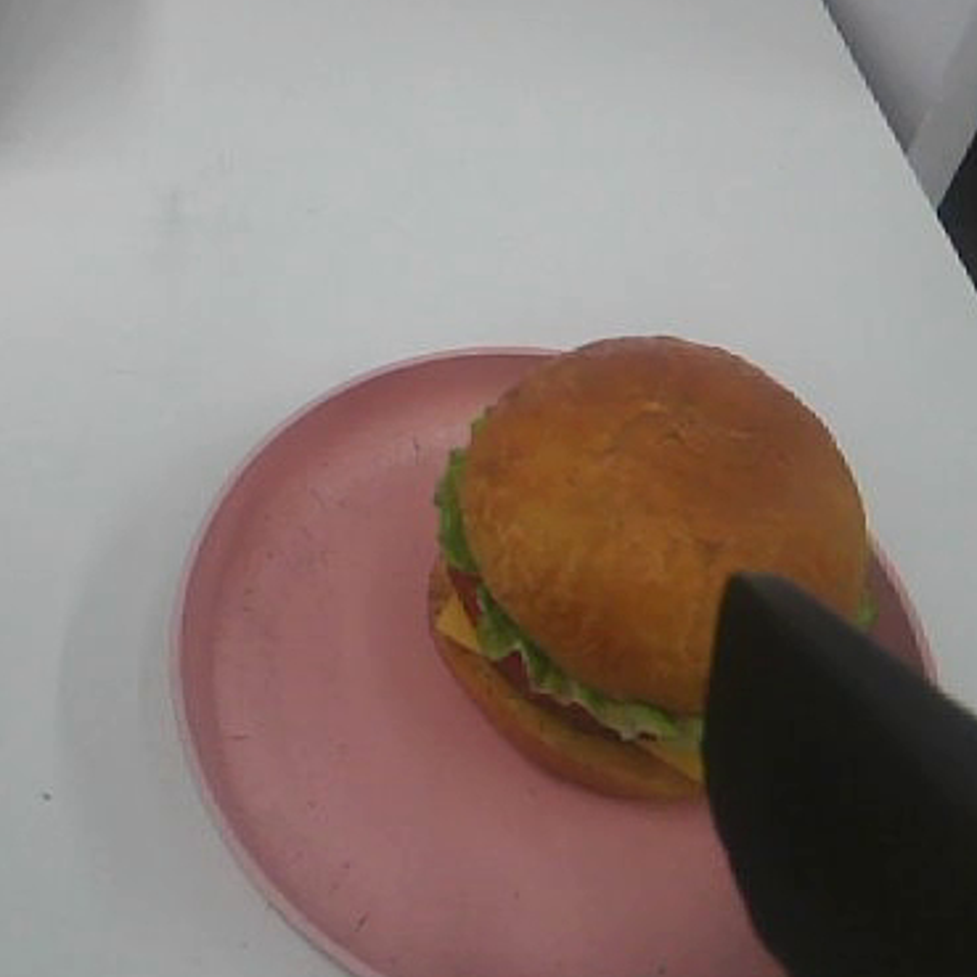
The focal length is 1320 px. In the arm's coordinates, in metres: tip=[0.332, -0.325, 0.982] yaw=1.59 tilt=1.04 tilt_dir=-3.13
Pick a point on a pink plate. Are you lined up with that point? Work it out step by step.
Pink plate: at (305, 705)
Spot straight below the gripper: below the picture
Gap right in the picture ≈ 0.005 m
Gap up in the picture ≈ 0.096 m
Picture right, in the arm's axes = (cos(yaw), sin(yaw)) = (cos(1.59), sin(1.59)) = (-0.019, 1.000)
Picture up, in the arm's axes = (-sin(yaw), cos(yaw)) = (-1.000, -0.019)
Move = gap right × picture right + gap up × picture up = 0.005 × (-0.019, 1.000) + 0.096 × (-1.000, -0.019) = (-0.096, 0.003) m
Goal = tip + move = (0.332, -0.325) + (-0.096, 0.003) = (0.236, -0.322) m
Distance to move = √((-0.096)² + 0.003²) = 0.096 m
Lined up (within 0.02 m)? 0.096 ≥ 0.02, so no
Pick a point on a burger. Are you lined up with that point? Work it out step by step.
Burger: at (647, 549)
Spot straight below the gripper: below the picture
Gap right in the picture ≈ 0.082 m
Gap up in the picture ≈ 0.098 m
Picture right, in the arm's axes = (cos(yaw), sin(yaw)) = (cos(1.59), sin(1.59)) = (-0.019, 1.000)
Picture up, in the arm's axes = (-sin(yaw), cos(yaw)) = (-1.000, -0.019)
Move = gap right × picture right + gap up × picture up = 0.082 × (-0.019, 1.000) + 0.098 × (-1.000, -0.019) = (-0.100, 0.080) m
Goal = tip + move = (0.332, -0.325) + (-0.100, 0.080) = (0.232, -0.245) m
Distance to move = √((-0.100)² + 0.080²) = 0.128 m
Lined up (within 0.02 m)? 0.128 ≥ 0.02, so no
